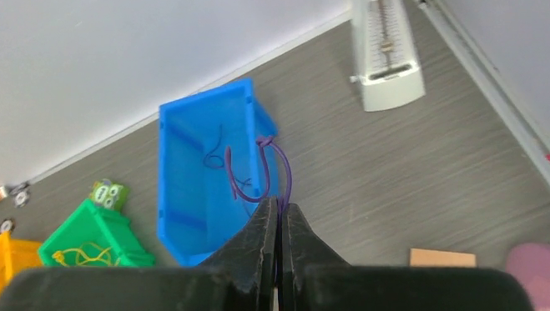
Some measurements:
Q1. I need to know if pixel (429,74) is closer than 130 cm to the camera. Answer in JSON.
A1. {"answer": true}

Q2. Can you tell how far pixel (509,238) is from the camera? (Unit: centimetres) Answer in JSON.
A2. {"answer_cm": 43.3}

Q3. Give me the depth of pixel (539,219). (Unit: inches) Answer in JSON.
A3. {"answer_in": 16.9}

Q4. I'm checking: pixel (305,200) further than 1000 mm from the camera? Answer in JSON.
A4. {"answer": false}

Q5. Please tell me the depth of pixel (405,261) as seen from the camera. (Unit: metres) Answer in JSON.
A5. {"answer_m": 0.465}

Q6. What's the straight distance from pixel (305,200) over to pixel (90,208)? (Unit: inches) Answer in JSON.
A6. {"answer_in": 13.4}

